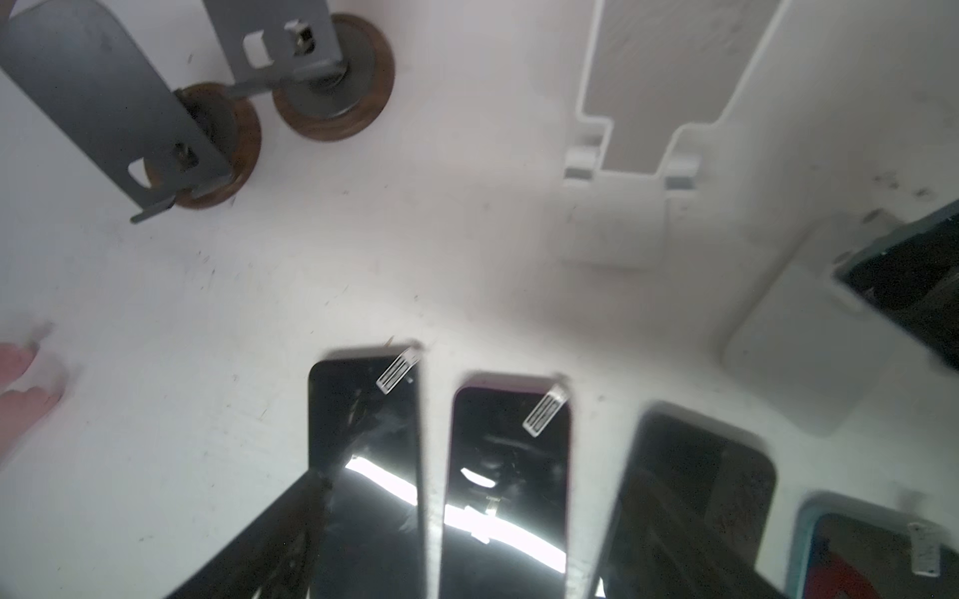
- the white rectangular sticker at (554, 398) left/right of gripper: right
- fingertip approach distance the white rectangular sticker at (554, 398) (m): 0.089
